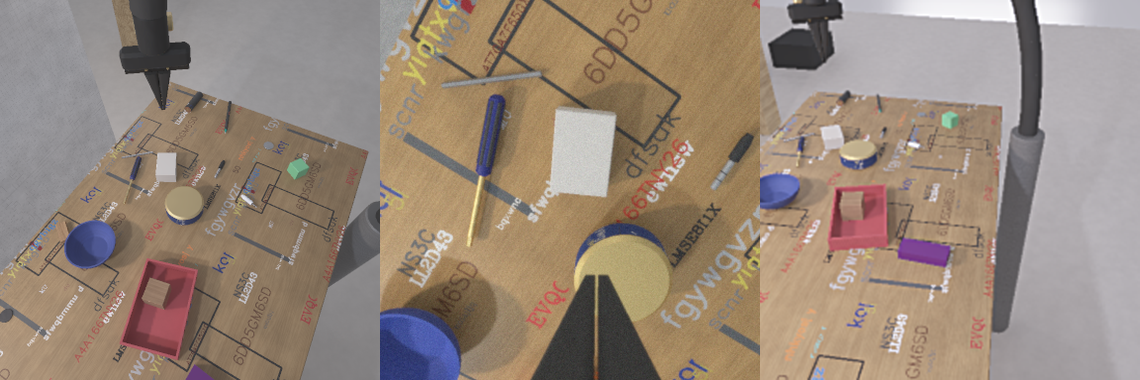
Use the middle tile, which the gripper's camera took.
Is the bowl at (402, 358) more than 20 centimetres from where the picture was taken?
yes
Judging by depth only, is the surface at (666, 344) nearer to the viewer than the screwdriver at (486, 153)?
no
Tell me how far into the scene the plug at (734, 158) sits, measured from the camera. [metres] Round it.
0.30 metres
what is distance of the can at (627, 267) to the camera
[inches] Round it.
12 inches
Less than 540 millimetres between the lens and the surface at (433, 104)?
yes
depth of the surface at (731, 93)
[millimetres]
295 millimetres
